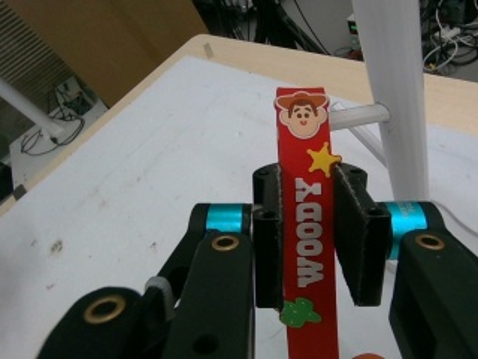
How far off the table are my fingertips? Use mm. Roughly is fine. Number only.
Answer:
145
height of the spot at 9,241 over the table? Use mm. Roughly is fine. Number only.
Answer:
0
